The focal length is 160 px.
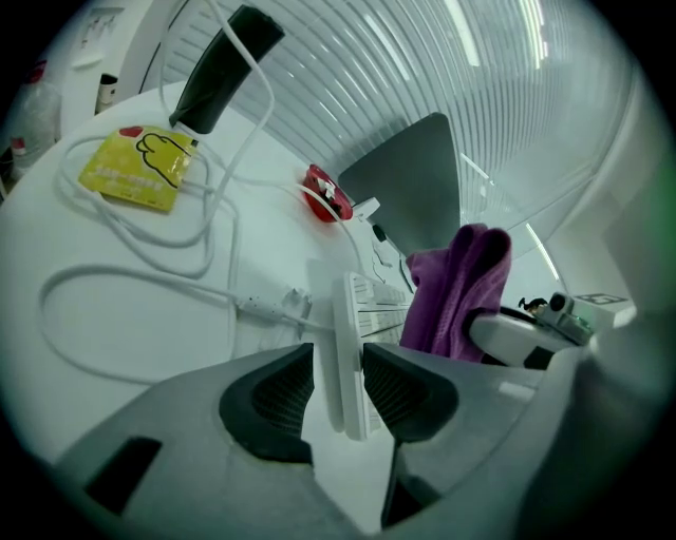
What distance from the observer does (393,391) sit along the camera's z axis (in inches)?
2.88

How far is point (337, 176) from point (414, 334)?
1.119ft

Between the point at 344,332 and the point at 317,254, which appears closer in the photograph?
the point at 344,332

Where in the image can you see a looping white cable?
(139,271)

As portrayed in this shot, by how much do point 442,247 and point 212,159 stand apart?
74.2 centimetres

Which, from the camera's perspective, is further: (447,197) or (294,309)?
(447,197)

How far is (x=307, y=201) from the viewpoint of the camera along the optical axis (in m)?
0.207

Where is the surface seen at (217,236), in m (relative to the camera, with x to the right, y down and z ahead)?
(-0.081, -0.021, 0.090)

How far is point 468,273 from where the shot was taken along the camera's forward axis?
9.0 cm

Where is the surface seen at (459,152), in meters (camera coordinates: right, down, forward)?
(0.312, -0.298, 0.296)

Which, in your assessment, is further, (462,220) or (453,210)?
(462,220)

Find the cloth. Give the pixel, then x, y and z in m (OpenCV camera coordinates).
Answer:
(461, 284), at (0.083, 0.011, 0.093)

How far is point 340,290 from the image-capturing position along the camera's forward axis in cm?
12.5

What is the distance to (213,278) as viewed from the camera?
80 millimetres

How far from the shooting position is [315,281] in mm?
157

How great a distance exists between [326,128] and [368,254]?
0.253 metres

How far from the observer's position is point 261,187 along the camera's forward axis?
14.5cm

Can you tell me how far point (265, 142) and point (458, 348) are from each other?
32.7 cm

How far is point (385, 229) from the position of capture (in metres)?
0.450
